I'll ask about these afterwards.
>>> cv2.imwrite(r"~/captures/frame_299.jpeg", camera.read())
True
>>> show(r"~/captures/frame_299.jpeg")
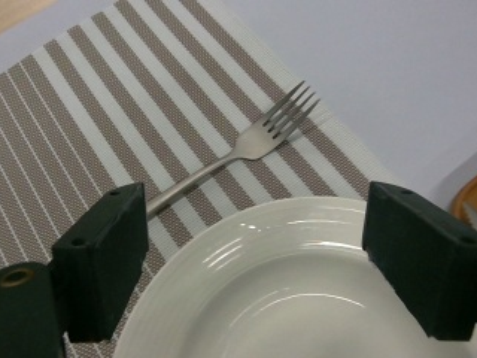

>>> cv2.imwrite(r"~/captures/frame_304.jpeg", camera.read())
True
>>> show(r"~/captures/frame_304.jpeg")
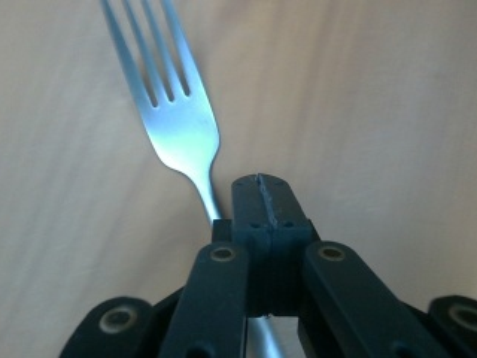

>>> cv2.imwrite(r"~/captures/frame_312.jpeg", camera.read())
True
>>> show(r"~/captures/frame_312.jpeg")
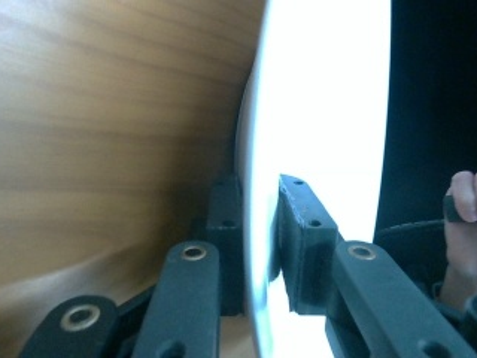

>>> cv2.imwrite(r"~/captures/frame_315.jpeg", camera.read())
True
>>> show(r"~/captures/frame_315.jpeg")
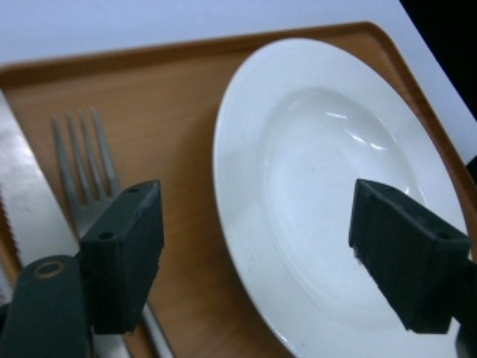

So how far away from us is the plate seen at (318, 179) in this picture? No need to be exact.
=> Roughly 221 mm from the viewpoint.
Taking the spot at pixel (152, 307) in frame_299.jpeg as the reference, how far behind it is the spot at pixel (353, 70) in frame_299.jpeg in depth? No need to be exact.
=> It's 76 mm farther away.
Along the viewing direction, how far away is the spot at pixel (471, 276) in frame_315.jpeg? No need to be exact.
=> That's 70 mm.
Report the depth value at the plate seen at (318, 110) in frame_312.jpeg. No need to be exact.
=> Roughly 172 mm.
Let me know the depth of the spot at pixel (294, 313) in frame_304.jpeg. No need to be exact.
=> It's about 79 mm away.
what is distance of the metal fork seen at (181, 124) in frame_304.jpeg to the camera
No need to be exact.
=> 116 mm from the camera.
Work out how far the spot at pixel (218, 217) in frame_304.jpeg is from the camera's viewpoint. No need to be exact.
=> It's about 111 mm away.
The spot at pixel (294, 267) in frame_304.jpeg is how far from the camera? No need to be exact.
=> I'd say 78 mm.
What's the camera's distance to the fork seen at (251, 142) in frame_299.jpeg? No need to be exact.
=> Somewhere near 234 mm.
